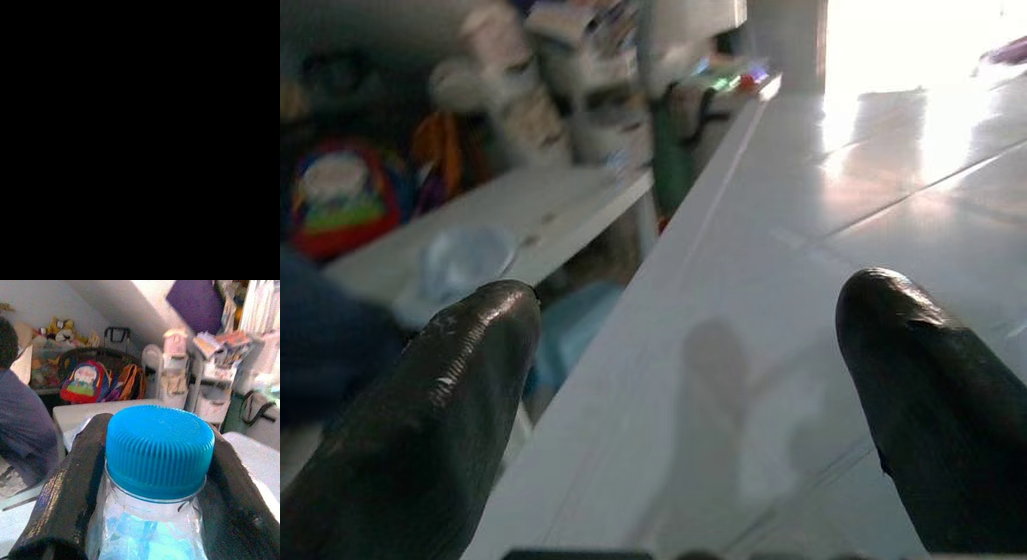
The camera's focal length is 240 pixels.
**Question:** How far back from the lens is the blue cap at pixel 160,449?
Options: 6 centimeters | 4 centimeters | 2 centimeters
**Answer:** 6 centimeters

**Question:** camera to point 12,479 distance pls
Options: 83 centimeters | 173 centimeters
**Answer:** 83 centimeters

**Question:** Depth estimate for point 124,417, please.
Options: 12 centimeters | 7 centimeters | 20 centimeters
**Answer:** 7 centimeters

